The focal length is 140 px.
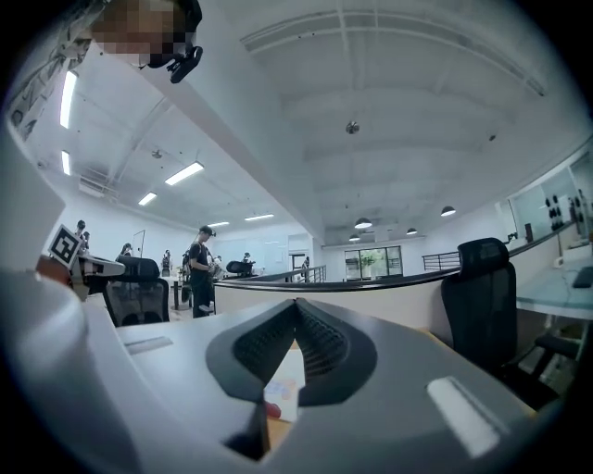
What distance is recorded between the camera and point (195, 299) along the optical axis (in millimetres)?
1736

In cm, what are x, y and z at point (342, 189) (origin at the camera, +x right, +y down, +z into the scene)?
(147.0, -138.9, 430.5)

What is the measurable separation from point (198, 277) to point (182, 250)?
411.3 cm

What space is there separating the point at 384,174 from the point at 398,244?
140.62 inches

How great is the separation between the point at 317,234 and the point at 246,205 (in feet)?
9.62

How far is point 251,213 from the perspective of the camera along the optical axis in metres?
5.49

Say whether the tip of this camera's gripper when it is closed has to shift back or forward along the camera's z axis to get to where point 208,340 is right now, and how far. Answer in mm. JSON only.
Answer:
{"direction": "back", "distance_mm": 57}

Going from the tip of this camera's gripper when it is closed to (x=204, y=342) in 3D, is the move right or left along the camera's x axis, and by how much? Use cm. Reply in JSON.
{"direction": "left", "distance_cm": 3.5}

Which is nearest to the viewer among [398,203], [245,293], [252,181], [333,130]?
[245,293]

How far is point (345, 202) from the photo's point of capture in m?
5.05

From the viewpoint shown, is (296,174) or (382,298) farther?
(296,174)

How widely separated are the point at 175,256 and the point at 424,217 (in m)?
10.81

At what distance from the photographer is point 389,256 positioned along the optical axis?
5.43 meters

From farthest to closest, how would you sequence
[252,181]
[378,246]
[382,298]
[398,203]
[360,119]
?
[378,246] > [398,203] > [252,181] > [360,119] > [382,298]

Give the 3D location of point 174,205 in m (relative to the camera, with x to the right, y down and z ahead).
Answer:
(-4.782, -1.072, 4.444)

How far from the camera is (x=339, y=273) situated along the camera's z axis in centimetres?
573.7

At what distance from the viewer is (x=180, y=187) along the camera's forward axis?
11.844 ft

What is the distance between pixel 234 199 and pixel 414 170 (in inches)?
230.54

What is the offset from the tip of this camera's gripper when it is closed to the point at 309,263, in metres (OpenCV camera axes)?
(0.468, 1.111, 5.072)

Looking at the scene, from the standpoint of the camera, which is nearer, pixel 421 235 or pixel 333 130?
pixel 333 130

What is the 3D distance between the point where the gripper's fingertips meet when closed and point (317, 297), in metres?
0.62

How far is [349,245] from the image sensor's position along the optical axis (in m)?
5.91

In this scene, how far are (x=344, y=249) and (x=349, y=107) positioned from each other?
16.886 feet

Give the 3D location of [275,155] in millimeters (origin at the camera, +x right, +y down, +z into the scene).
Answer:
(-279, -1028, 1720)

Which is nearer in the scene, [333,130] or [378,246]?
[333,130]

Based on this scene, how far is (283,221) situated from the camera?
553.8cm

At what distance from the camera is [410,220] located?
5.54 metres
